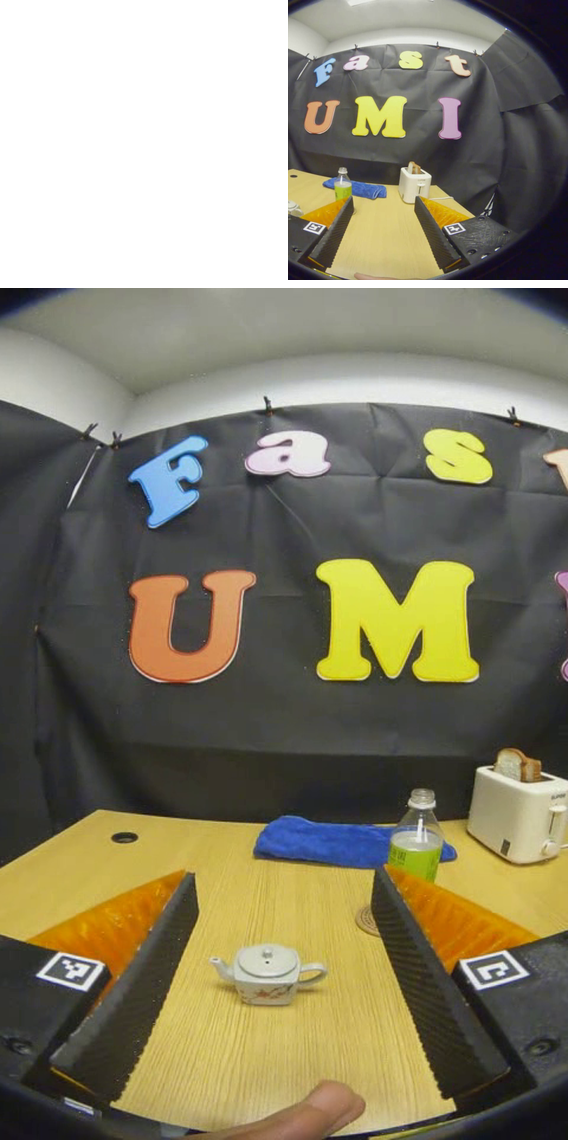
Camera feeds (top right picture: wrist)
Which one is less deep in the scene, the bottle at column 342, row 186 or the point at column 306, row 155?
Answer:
the bottle at column 342, row 186
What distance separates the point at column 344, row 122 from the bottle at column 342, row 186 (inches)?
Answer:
approx. 23.9 in
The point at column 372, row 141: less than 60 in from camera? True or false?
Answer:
true
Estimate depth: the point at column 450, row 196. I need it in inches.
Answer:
approx. 30.1 in
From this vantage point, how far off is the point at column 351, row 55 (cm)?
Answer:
approx. 78.9 cm
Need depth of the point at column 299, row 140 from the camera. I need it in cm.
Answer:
approx. 61.3 cm
